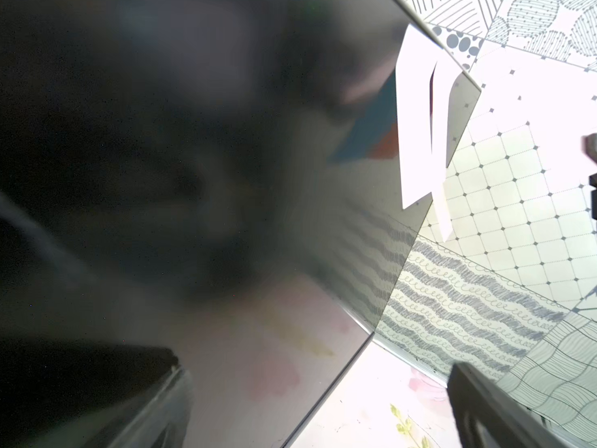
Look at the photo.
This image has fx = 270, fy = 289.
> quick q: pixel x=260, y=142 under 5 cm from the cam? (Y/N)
N.
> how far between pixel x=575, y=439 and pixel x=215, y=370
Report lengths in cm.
86.5 cm.
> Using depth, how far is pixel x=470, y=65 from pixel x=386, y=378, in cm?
58.2 cm.
